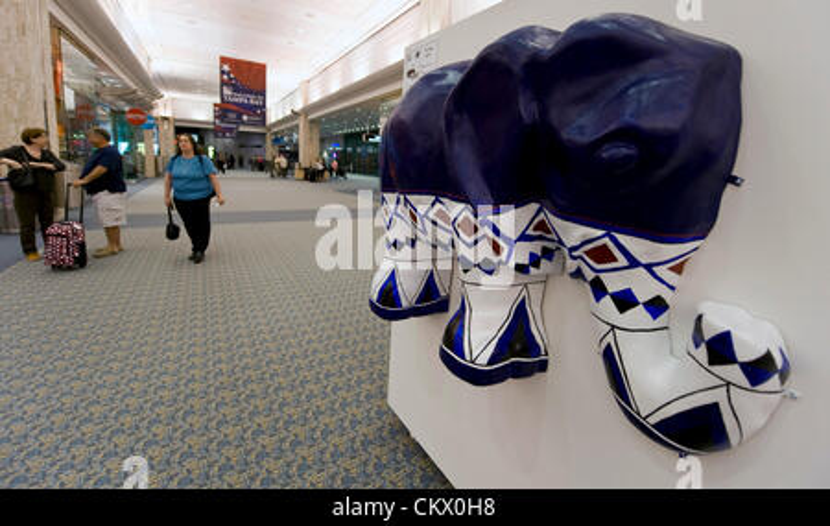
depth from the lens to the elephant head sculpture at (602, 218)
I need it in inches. About 51.7 inches from the camera.
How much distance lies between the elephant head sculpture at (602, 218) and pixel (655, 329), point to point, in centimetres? About 31.6 centimetres.
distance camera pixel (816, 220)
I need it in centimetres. Its depth is about 118.2 centimetres.
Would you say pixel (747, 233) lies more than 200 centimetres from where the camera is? Nope.
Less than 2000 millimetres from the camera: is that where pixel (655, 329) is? Yep.
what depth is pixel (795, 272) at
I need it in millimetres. About 1215 millimetres.
